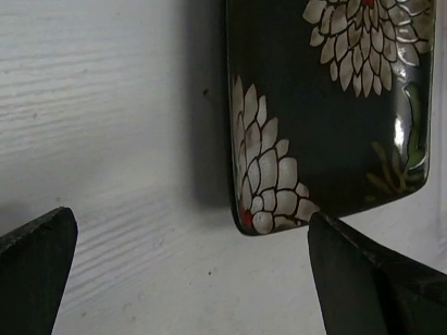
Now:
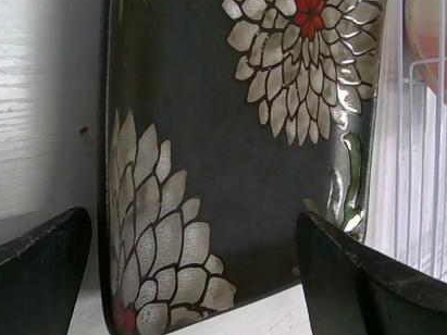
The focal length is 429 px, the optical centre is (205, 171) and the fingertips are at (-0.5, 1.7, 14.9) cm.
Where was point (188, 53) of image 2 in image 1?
[274, 29]
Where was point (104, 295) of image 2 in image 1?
[232, 200]
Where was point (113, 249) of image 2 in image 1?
[236, 169]
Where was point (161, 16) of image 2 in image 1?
[254, 4]
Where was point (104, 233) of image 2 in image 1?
[230, 157]
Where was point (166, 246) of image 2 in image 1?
[267, 173]
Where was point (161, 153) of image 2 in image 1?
[259, 105]
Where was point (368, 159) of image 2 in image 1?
[428, 106]
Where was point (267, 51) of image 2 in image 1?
[334, 21]
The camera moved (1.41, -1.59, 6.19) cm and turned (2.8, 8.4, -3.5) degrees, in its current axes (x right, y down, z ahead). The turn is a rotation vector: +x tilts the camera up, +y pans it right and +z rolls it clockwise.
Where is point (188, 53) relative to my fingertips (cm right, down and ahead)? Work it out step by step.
Same point in image 1: (274, 29)
Lens distortion: small
Without the rotation = (274, 29) rotated by (-2.8, -8.4, 3.5) degrees = (218, 56)
Parallax in x = 218 − 188 = 30 px
Pixels from centre = 218 − 205 = 13 px
Depth = (focal length × move right − pixels from centre × move ahead) ÷ parallax = (429 × 1.41 − 13 × 6.19) ÷ 30 = (604.89 − 80.47) ÷ 30 = 524.42 ÷ 30 = 17.5 cm
Right of the camera = (x − centre x) × depth ÷ focal length = (188 − 205) × 17.5 ÷ 429 = -0.7 cm
Down from the camera = (y − centre y) × depth ÷ focal length = (53 − 171) × 17.5 ÷ 429 = -4.8 cm
From the fingertips = (right, down, depth) − fingertips = (-0.7, -4.8, 17.5) − (-0.5, 1.7, 14.9) = (-0.2, -6.5, 2.6) cm
Between the fingers? no
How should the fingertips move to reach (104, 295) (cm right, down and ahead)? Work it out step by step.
Same point in image 1: (232, 200)
Lens distortion: small
Without the rotation = (232, 200) rotated by (-2.8, -8.4, 3.5) degrees = (167, 221)
Parallax in y = 221 − 295 = -74 px
Pixels from centre = 221 − 171 = 50 px
Depth = (focal length × move down − pixels from centre × move ahead) ÷ parallax = (429 × (-1.59) − 50 × 6.19) ÷ (-74) = (-682.11 − 309.5) ÷ (-74) = -991.61 ÷ (-74) = 13.4 cm
Right of the camera = (x − centre x) × depth ÷ focal length = (104 − 205) × 13.4 ÷ 429 = -3.2 cm
Down from the camera = (y − centre y) × depth ÷ focal length = (295 − 171) × 13.4 ÷ 429 = 3.9 cm
From the fingertips = (right, down, depth) − fingertips = (-3.2, 3.9, 13.4) − (-0.5, 1.7, 14.9) = (-2.7, 2.2, -1.5) cm
Between the fingers? maybe
